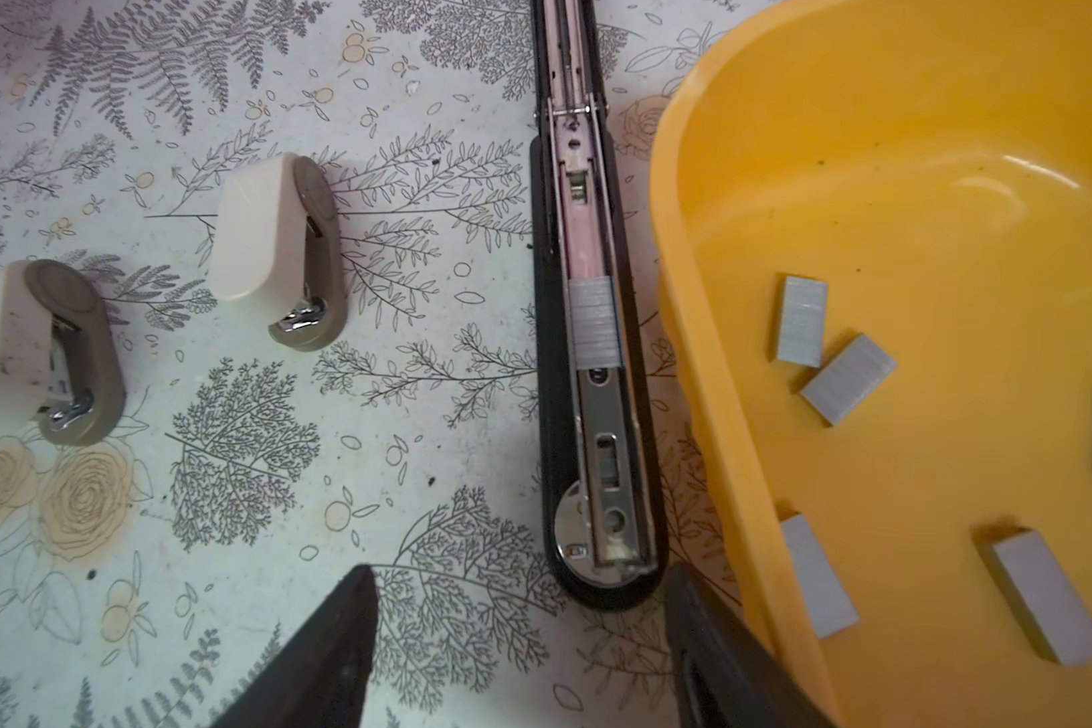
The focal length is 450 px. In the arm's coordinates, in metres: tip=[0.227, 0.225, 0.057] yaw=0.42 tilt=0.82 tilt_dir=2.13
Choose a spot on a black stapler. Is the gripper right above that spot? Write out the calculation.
Black stapler: at (613, 423)
Where the gripper would land: (538, 563)
Gap right in the picture: about 0.023 m
Gap up in the picture: about 0.035 m
Picture right, in the arm's axes = (cos(yaw), sin(yaw)) = (cos(0.42), sin(0.42)) = (0.913, 0.408)
Picture up, in the arm's axes = (-sin(yaw), cos(yaw)) = (-0.408, 0.913)
Move = gap right * picture right + gap up * picture up = 0.023 * (0.913, 0.408) + 0.035 * (-0.408, 0.913) = (0.007, 0.041) m
Goal = tip + move = (0.227, 0.225) + (0.007, 0.041) = (0.234, 0.266) m
Length of the move = sqrt(0.007^2 + 0.041^2) = 0.042 m
Lined up (within 0.02 m)? 0.042 >= 0.02, so no
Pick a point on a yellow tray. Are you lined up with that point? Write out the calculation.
Yellow tray: at (755, 118)
Where the gripper would land: (538, 563)
Gap right in the picture: about 0.068 m
Gap up in the picture: about 0.112 m
Picture right, in the arm's axes = (cos(yaw), sin(yaw)) = (cos(0.42), sin(0.42)) = (0.913, 0.408)
Picture up, in the arm's axes = (-sin(yaw), cos(yaw)) = (-0.408, 0.913)
Move = gap right * picture right + gap up * picture up = 0.068 * (0.913, 0.408) + 0.112 * (-0.408, 0.913) = (0.016, 0.130) m
Goal = tip + move = (0.227, 0.225) + (0.016, 0.130) = (0.243, 0.355) m
Length of the move = sqrt(0.016^2 + 0.130^2) = 0.131 m
Lined up (within 0.02 m)? 0.131 >= 0.02, so no
